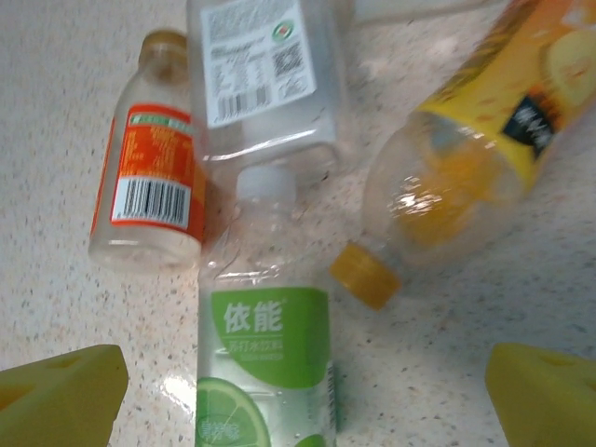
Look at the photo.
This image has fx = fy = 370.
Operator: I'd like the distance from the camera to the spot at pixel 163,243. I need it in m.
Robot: 0.19 meters
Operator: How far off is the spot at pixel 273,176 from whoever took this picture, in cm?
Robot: 19 centimeters
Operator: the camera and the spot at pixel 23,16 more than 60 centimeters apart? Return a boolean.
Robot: false
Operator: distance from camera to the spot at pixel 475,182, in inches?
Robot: 6 inches
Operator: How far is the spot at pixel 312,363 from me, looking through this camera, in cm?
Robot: 15 centimeters
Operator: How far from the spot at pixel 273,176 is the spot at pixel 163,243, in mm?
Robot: 66 millimeters
